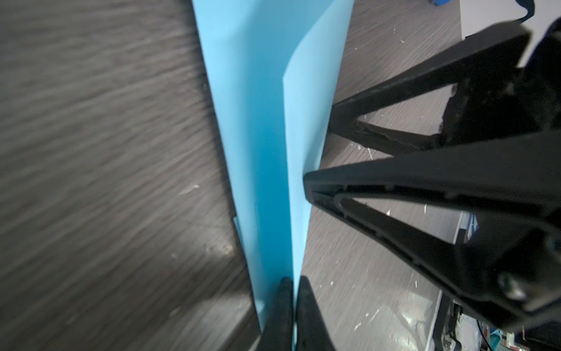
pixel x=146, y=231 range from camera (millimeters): 64
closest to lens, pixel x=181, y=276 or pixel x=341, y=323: pixel x=181, y=276
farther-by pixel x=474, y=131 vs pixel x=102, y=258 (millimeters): 34
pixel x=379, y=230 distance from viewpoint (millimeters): 78
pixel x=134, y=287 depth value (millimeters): 63
